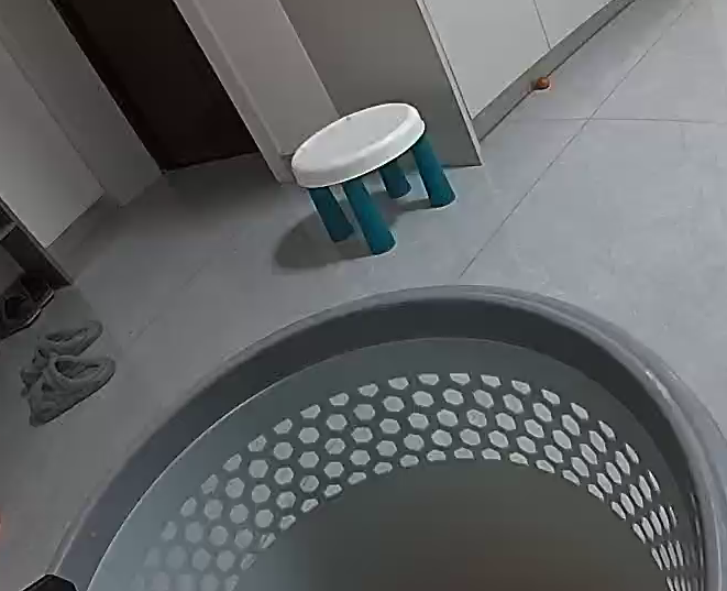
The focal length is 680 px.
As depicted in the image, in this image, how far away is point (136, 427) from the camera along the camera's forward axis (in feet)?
3.918

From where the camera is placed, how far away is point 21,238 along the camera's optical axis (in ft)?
6.439

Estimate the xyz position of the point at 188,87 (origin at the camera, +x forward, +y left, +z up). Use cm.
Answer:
(209.8, 56.5, 70.4)

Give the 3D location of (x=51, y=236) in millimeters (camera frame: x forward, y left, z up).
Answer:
(2294, 1127, 280)

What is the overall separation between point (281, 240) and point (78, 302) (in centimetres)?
75.1

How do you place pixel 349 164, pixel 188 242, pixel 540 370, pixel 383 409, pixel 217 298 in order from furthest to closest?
pixel 188 242 → pixel 217 298 → pixel 349 164 → pixel 383 409 → pixel 540 370

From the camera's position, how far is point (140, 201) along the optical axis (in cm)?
234.0

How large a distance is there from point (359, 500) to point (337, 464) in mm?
23

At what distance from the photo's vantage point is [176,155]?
2.421 m

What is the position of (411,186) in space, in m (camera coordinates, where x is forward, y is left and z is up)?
(1.449, -0.099, 0.238)

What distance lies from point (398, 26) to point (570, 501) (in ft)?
3.958

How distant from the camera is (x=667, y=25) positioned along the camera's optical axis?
70.42 inches

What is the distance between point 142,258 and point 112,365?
527mm

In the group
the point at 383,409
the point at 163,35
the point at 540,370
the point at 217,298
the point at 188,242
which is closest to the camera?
the point at 540,370

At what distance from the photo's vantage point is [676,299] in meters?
0.889

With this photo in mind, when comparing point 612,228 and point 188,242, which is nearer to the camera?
point 612,228

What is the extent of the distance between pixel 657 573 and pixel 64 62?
99.64 inches

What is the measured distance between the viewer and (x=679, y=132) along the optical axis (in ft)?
4.138

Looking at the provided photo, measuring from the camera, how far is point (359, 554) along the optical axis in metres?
0.333

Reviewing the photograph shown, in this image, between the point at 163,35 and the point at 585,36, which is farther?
the point at 163,35

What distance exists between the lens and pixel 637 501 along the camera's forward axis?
0.220 m

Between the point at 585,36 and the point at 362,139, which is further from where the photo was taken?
the point at 585,36

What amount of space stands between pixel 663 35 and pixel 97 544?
1.958m
